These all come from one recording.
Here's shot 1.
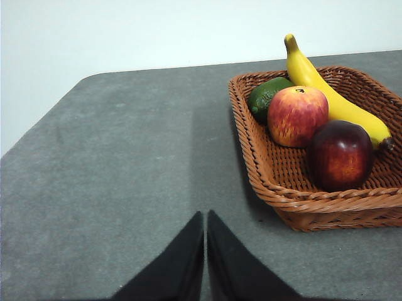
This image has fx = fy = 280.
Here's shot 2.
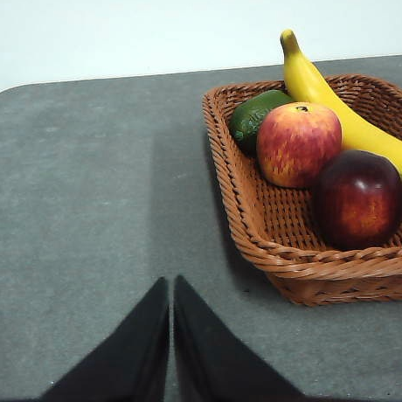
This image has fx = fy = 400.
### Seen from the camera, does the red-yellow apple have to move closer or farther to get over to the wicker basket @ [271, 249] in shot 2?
Closer

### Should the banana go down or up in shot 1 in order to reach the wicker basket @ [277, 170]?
Down

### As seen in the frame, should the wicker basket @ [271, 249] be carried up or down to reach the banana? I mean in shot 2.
Up

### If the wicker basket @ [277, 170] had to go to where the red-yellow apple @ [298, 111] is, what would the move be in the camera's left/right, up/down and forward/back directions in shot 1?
Right 2.3 cm, then up 6.6 cm, then back 0.1 cm

